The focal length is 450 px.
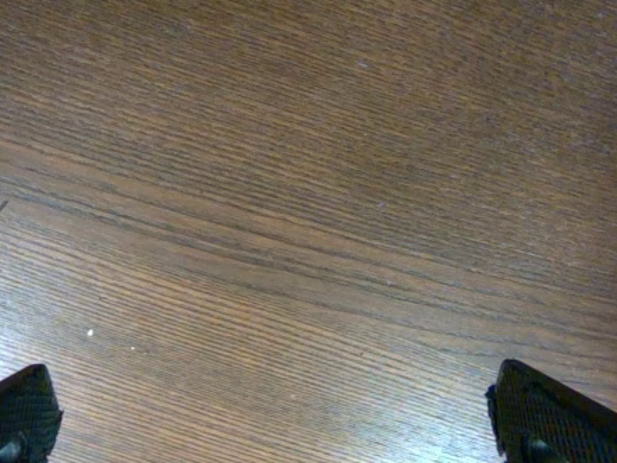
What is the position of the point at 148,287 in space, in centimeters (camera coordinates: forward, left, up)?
(17.3, 6.3, -2.2)

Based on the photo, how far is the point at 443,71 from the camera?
0.543 feet

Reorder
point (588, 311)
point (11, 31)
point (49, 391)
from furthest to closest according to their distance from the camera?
point (588, 311), point (11, 31), point (49, 391)

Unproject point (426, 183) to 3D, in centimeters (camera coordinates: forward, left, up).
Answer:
(17.2, -4.4, 1.8)

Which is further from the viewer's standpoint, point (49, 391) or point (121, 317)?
point (121, 317)

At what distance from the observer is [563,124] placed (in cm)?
17.1

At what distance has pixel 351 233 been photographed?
0.570 ft

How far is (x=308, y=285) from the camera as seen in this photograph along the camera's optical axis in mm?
176

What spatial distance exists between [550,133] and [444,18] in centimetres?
5.7

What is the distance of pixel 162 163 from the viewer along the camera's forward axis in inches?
6.53

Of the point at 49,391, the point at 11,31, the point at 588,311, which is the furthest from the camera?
the point at 588,311

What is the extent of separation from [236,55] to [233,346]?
0.111 meters

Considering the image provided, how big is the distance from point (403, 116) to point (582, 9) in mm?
72

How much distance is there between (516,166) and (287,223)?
8.8 cm

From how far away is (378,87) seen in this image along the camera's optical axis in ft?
0.542

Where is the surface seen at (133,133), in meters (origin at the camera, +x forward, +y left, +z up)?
(0.163, 0.065, 0.036)

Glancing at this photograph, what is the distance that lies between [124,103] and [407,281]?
0.126 m

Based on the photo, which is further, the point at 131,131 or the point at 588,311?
the point at 588,311

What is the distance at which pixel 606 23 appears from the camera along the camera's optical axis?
166 mm

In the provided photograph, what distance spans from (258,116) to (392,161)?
0.171 feet

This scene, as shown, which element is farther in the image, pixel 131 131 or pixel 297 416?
pixel 297 416

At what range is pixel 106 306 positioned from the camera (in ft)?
0.570

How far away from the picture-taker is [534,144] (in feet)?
0.563
